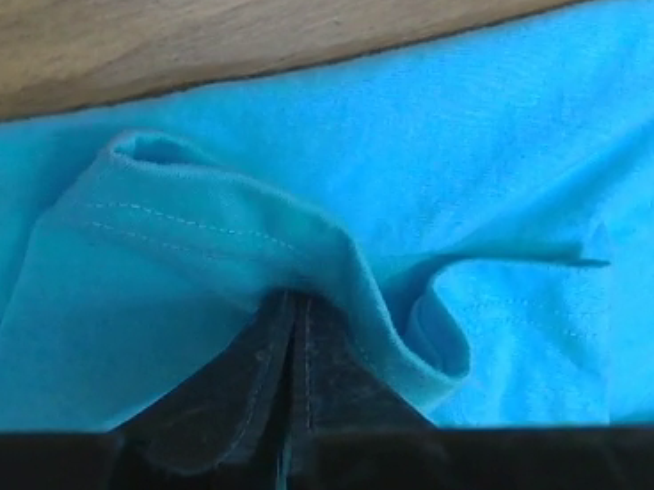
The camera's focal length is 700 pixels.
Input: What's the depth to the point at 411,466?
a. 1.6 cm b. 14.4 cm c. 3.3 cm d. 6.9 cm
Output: c. 3.3 cm
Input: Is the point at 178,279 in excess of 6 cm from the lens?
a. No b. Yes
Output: b. Yes
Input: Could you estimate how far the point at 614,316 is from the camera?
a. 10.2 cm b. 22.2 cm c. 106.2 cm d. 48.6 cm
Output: b. 22.2 cm
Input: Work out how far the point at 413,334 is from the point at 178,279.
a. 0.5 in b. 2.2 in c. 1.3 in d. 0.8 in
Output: b. 2.2 in
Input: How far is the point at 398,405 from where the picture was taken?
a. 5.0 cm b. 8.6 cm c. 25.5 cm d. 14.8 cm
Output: b. 8.6 cm
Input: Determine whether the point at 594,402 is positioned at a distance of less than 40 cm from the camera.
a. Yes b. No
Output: a. Yes
